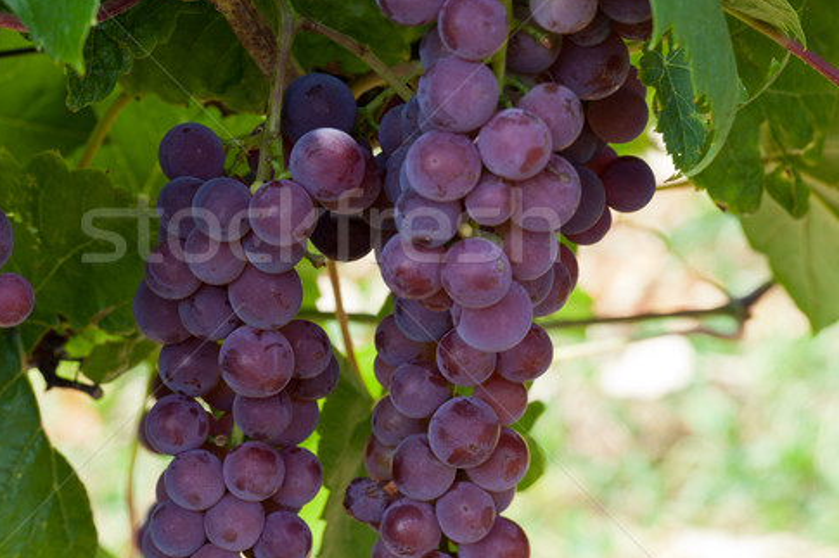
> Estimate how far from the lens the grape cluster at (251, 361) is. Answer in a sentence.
The distance from the camera to the grape cluster at (251, 361) is 0.365 meters.
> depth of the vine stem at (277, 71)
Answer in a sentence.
From the look of it, the vine stem at (277, 71) is 0.374 meters from the camera.
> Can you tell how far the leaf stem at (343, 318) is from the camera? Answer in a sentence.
In camera coordinates, the leaf stem at (343, 318) has a depth of 0.489 meters.
